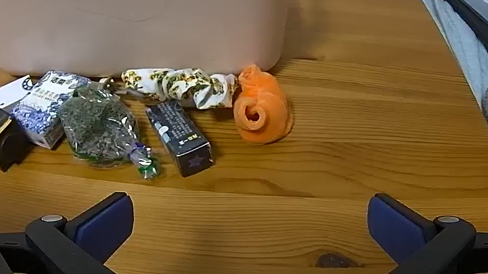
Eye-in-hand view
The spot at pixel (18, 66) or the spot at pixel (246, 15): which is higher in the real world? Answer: the spot at pixel (246, 15)
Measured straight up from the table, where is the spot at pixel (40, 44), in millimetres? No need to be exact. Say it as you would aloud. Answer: forty-six millimetres
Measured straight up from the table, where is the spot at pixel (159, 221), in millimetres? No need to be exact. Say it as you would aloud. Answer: zero millimetres
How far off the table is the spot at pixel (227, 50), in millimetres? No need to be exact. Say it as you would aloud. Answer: thirty-seven millimetres
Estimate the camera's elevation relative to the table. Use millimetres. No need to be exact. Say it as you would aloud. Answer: two hundred five millimetres
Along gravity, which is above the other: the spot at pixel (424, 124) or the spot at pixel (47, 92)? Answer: the spot at pixel (47, 92)
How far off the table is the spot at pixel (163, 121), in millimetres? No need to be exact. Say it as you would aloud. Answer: twenty-three millimetres
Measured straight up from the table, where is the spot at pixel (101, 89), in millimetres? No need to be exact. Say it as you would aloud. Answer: twenty-three millimetres
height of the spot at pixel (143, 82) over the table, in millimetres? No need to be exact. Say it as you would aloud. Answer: thirty-nine millimetres
